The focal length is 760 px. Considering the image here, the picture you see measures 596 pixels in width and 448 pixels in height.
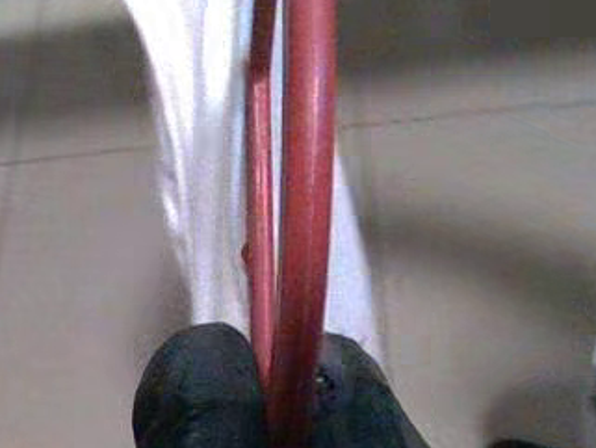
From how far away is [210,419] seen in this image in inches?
2.61

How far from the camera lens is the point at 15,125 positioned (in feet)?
3.782

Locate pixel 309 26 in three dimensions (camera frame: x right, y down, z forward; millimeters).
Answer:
(1, -15, 61)

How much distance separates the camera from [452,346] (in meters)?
0.938

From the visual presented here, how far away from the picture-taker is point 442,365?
924mm

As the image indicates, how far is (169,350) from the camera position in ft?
0.269

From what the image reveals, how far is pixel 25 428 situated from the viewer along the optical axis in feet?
2.910

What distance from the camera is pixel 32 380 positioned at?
0.923m

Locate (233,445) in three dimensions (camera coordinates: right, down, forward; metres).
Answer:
(-0.006, 0.020, 0.064)

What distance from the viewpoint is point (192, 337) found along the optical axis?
8.3 centimetres

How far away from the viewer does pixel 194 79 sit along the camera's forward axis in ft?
0.499
